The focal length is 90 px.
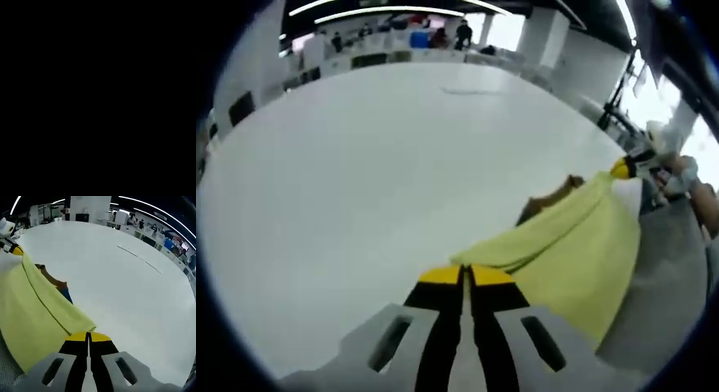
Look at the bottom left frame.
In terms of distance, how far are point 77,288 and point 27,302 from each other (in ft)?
0.41

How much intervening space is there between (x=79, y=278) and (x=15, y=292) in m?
0.18

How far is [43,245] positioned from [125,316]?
469mm

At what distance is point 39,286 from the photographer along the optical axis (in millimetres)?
173

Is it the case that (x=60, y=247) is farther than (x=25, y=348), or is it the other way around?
(x=60, y=247)

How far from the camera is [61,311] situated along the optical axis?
0.494 feet

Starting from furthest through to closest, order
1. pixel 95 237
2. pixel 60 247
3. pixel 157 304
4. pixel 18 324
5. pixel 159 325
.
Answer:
pixel 95 237
pixel 60 247
pixel 157 304
pixel 159 325
pixel 18 324

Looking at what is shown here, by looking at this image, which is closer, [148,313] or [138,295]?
[148,313]

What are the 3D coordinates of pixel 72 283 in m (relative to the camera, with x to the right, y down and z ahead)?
(-0.064, -0.026, 0.206)

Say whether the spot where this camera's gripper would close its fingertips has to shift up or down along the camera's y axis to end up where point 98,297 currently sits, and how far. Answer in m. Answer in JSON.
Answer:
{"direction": "up", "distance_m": 0.049}

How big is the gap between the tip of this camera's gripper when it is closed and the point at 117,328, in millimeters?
52

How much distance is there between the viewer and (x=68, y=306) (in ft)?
0.52

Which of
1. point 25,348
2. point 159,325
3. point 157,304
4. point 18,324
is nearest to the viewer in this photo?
point 25,348

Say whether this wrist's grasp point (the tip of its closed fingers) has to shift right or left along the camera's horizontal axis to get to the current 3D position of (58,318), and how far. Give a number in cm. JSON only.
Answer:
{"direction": "left", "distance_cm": 6.9}

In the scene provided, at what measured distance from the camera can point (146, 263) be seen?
36.9 cm

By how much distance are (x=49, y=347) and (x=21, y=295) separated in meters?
0.14

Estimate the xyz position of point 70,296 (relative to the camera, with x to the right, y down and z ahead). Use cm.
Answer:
(-6.0, 0.6, 18.0)

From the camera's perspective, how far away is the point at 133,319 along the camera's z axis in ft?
0.58

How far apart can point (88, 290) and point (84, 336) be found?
12.4 cm

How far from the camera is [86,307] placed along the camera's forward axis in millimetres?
175

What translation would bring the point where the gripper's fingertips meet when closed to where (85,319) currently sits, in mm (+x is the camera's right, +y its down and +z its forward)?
(-21, -9, 24)

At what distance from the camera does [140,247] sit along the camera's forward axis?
20.57 inches

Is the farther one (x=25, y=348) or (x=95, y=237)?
(x=95, y=237)

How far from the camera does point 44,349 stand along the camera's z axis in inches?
4.02

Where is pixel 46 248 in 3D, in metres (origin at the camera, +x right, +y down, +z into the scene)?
(-0.230, -0.211, 0.308)

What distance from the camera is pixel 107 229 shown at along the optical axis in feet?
2.40

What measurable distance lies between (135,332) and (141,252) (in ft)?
1.64
